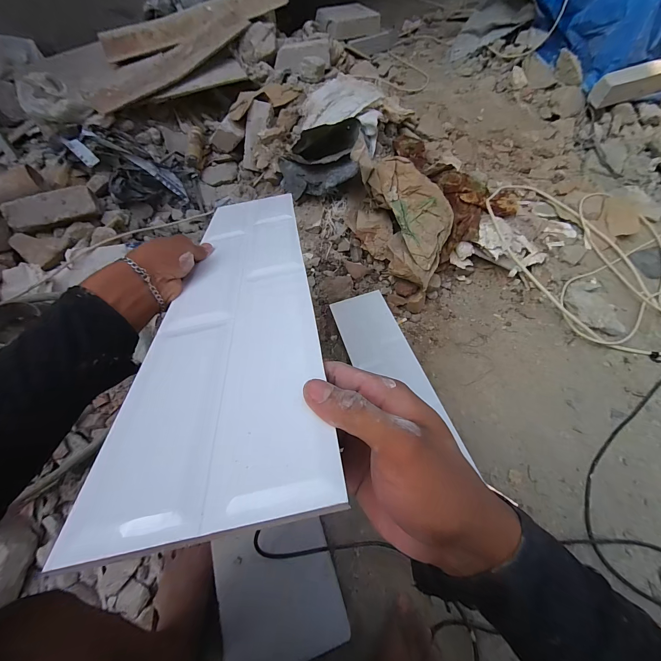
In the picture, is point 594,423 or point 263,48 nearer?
point 594,423

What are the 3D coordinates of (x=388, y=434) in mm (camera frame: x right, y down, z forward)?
(31, 55, 163)

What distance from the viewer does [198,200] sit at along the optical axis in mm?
1012

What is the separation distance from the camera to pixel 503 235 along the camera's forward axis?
852 millimetres

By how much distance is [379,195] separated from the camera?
81.3 centimetres

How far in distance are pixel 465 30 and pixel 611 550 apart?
181.3 centimetres

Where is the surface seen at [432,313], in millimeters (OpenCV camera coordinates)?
(290, -49, 873)

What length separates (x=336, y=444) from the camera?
0.172 meters

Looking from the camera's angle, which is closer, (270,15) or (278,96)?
(278,96)

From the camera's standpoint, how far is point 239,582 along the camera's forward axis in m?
0.527

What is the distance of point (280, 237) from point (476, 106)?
1.145 m

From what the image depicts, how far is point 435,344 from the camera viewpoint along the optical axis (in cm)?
81.6

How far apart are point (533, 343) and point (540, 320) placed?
0.254ft

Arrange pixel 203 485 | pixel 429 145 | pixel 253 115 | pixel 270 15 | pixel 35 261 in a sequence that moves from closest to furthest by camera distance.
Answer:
pixel 203 485
pixel 35 261
pixel 253 115
pixel 429 145
pixel 270 15

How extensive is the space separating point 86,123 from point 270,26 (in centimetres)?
66.5

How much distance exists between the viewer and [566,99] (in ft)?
3.541

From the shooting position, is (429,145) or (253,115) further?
(429,145)

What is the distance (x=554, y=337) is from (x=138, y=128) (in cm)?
136.8

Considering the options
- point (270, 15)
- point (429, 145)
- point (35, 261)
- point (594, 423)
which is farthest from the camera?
point (270, 15)

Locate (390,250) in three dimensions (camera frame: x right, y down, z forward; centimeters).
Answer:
(16.0, -21.5, 82.5)

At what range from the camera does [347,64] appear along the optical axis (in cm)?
114.3

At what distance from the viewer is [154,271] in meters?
0.317

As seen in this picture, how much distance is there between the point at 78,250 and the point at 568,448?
122.1 cm
